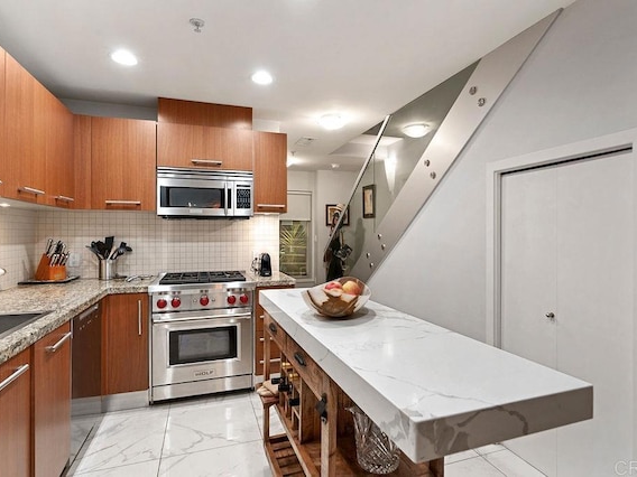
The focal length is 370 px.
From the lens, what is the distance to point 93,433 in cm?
263

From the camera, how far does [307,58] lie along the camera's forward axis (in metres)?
2.60

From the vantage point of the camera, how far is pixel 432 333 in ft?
4.43

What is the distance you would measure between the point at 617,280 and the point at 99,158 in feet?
12.1

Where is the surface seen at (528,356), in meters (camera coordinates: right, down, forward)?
(1.32, 0.74, 2.29)

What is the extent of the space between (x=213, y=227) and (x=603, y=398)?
3.28 m

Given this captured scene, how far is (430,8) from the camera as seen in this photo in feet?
6.62

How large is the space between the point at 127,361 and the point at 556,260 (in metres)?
3.15

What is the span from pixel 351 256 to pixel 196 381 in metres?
2.32

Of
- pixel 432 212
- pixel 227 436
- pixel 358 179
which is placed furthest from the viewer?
pixel 358 179

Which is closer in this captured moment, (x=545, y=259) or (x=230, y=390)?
(x=545, y=259)

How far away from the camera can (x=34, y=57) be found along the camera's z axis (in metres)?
2.58

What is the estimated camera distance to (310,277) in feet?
23.2

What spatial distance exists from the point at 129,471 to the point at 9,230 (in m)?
1.98

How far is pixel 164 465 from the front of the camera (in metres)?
2.27

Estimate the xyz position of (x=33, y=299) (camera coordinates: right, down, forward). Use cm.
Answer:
(-176, 38, 231)

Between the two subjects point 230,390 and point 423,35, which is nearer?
point 423,35

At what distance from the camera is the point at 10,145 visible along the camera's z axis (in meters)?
2.10

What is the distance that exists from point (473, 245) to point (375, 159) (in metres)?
1.86

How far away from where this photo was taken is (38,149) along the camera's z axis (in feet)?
8.04

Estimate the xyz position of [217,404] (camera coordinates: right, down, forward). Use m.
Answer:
(-0.84, 1.38, 3.07)

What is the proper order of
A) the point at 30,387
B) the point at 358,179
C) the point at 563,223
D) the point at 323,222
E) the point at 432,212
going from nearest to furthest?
the point at 30,387 → the point at 563,223 → the point at 432,212 → the point at 358,179 → the point at 323,222

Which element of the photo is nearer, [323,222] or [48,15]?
[48,15]
